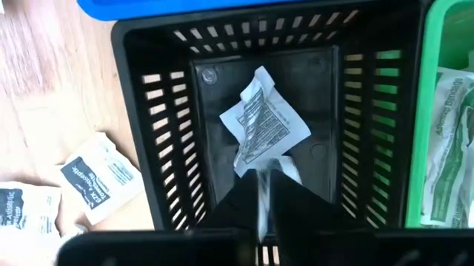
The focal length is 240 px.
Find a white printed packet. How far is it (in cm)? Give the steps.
Position in the image: (101, 174)
Endpoints: (78, 149), (121, 205)
Span in the image = √((121 − 78)² + (205 − 149)²) = 71 px
Physical span ≈ 4.7 cm
Distance = focal length × physical span ÷ span in the image = 240 × 4.7 ÷ 71 = 15.9 cm
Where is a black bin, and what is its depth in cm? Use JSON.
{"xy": [335, 48], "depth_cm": 12.8}
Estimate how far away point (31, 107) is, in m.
0.152
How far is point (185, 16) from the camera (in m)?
0.086
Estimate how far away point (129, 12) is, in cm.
8.3
